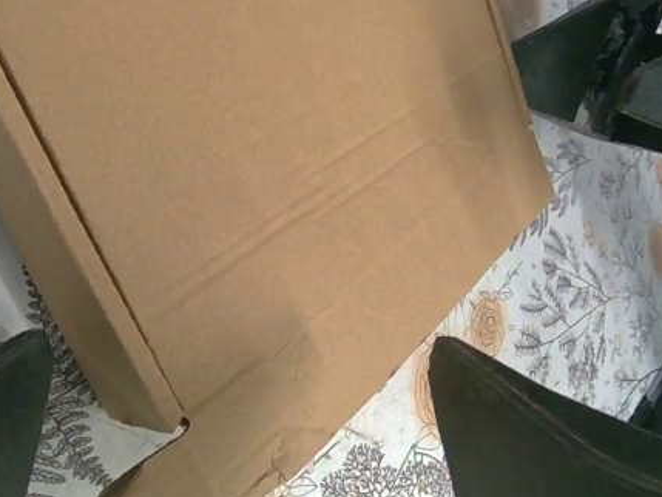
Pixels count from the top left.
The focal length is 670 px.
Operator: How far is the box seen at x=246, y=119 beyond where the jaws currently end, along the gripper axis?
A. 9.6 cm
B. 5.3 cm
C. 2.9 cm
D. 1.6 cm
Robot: B. 5.3 cm
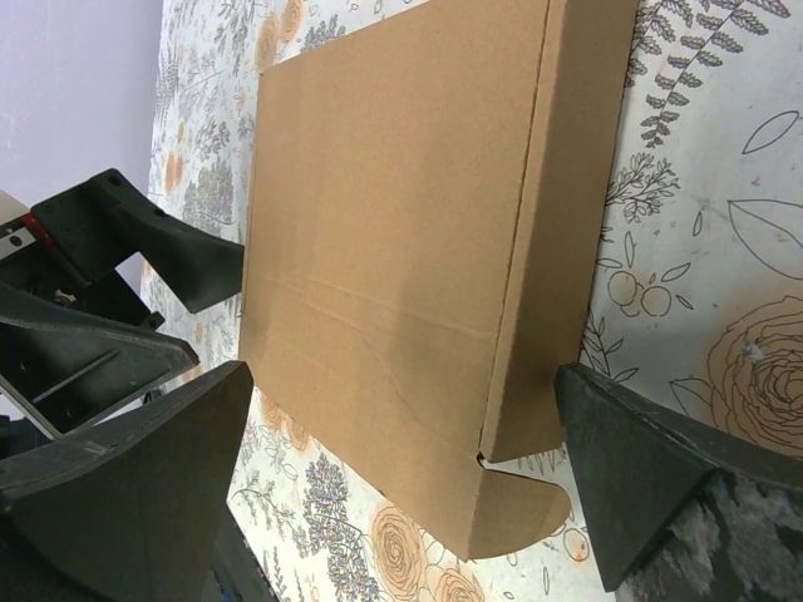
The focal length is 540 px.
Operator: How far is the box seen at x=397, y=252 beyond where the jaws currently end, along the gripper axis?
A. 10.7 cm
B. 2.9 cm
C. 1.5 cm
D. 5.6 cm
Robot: D. 5.6 cm
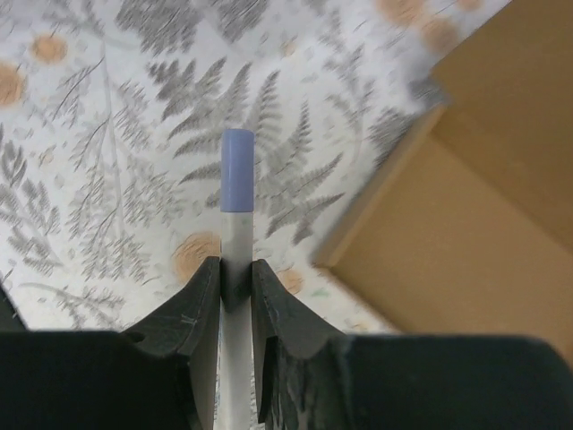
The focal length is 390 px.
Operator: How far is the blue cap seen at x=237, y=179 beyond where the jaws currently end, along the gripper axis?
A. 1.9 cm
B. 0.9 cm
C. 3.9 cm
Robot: A. 1.9 cm
